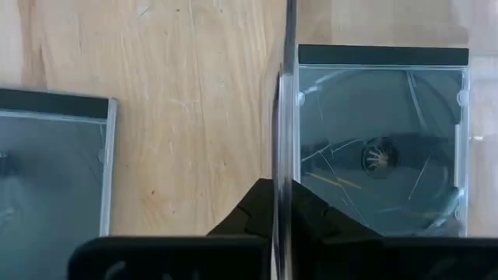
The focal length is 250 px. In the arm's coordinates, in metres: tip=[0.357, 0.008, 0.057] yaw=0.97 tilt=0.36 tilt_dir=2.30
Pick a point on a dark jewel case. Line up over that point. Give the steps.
Dark jewel case: pixel (51, 164)
Going straight down, the gripper lands at: (257, 165)
Offset right in the picture ≈ -0.125 m
Offset up in the picture ≈ 0.004 m
Picture right, in the arm's axes = (cos(yaw), sin(yaw)) = (cos(0.97), sin(0.97)) = (0.565, 0.825)
Picture up, in the arm's axes = (-sin(yaw), cos(yaw)) = (-0.825, 0.565)
Move = offset right × picture right + offset up × picture up = -0.125 × (0.565, 0.825) + 0.004 × (-0.825, 0.565) = (-0.074, -0.101) m
New position = tip + move = (0.357, 0.008) + (-0.074, -0.101) = (0.283, -0.093) m
Length of the move = √((-0.074)² + (-0.101)²) = 0.125 m
Already lined up (within 0.02 m)? 0.125 ≥ 0.02, so no
